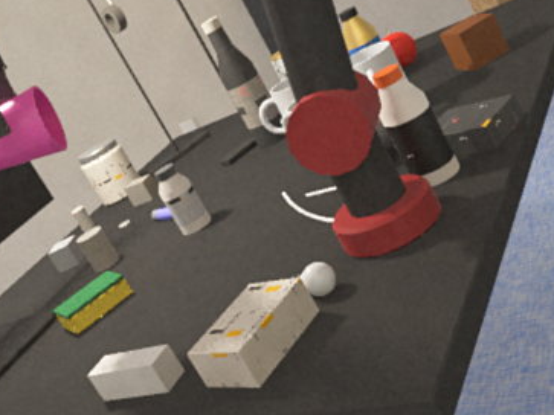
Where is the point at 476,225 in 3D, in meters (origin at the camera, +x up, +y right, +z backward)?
(-0.016, 0.180, -0.743)

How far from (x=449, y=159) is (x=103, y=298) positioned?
465 millimetres

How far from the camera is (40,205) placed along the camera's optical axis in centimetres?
123.2

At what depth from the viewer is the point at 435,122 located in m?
0.86

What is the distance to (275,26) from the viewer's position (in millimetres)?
732

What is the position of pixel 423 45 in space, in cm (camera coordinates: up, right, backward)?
(29.2, 26.3, -145.8)

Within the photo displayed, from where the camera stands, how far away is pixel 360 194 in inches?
30.68

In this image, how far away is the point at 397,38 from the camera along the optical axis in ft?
4.43

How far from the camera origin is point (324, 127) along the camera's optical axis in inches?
29.23

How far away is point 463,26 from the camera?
1.17 m

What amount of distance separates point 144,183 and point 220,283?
1.820 ft

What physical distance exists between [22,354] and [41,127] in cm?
35.8

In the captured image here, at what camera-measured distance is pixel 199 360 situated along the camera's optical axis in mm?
704

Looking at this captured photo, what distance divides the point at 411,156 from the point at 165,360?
33.3 centimetres

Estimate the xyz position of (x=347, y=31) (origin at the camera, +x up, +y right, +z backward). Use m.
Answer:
(0.283, 0.113, -1.293)

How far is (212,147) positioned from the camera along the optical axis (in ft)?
5.19
